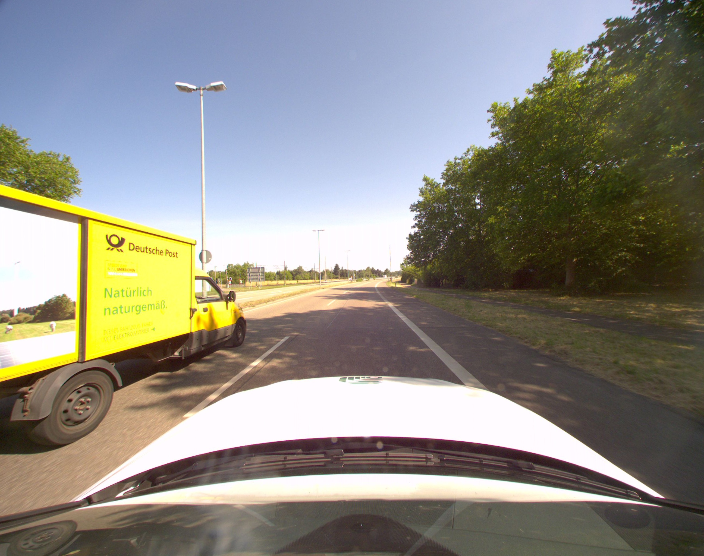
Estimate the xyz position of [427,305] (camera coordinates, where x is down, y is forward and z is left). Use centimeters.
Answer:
(155, 1400, -372)

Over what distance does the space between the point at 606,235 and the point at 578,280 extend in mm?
3632

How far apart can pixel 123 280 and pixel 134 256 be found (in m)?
0.30

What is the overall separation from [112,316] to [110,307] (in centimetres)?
10

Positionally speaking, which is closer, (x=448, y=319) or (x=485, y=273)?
(x=448, y=319)

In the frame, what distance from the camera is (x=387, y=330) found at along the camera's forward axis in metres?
7.48

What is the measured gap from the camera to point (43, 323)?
2240 mm

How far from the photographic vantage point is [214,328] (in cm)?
501

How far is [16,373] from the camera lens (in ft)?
6.74

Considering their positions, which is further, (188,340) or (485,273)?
(485,273)

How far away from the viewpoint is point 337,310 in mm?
12583

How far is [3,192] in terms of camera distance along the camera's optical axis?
2.02 meters

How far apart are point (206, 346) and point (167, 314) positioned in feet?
3.69

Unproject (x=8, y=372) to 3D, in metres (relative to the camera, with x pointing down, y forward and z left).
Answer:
(0.72, 2.01, 2.66)

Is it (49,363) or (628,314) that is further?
(628,314)

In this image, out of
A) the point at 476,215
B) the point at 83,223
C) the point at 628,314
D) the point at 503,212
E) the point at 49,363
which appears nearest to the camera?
the point at 49,363

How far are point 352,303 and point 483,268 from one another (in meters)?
19.8

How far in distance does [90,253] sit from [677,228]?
17.7 metres

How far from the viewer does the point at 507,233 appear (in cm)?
1800

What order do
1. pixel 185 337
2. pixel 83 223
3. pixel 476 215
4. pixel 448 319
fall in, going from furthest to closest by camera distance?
pixel 476 215, pixel 448 319, pixel 185 337, pixel 83 223

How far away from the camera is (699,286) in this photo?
73.0 ft

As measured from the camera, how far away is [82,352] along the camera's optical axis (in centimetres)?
256

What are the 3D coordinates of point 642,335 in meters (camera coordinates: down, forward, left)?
(1.51, 6.79, -7.36)
